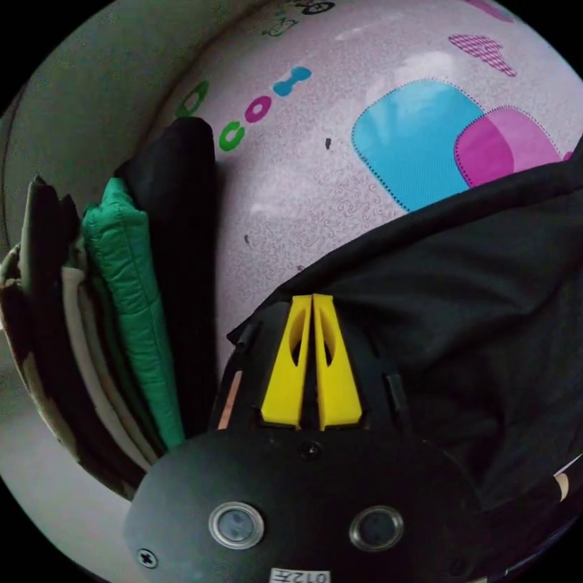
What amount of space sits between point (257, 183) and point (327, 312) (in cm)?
13.5

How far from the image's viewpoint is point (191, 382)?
0.220 m

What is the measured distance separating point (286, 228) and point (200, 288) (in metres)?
0.112

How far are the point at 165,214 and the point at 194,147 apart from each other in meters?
0.064

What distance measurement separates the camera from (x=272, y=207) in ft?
0.531

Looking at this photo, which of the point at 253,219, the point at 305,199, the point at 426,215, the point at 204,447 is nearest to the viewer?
the point at 204,447

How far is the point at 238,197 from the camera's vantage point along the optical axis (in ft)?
0.585

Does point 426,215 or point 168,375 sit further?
point 168,375

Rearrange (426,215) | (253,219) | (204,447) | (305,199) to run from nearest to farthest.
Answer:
(204,447), (426,215), (305,199), (253,219)

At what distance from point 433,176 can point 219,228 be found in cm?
19.6

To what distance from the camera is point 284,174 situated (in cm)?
15.1

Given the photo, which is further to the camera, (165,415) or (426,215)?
(165,415)

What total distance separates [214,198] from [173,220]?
5.3 centimetres

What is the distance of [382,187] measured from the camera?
118mm

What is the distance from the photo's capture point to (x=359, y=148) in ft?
0.387

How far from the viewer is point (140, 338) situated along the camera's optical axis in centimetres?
15.2

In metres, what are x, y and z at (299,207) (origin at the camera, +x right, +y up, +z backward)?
(0.006, 0.067, -0.150)

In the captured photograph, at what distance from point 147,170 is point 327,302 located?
7.94 inches

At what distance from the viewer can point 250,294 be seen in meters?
0.190

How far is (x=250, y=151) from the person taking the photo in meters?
0.163

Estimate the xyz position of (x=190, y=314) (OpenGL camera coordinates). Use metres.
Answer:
(-0.109, -0.024, -0.198)

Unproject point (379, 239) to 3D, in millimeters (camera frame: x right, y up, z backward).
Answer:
(62, 37, -129)

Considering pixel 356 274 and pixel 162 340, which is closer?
pixel 356 274
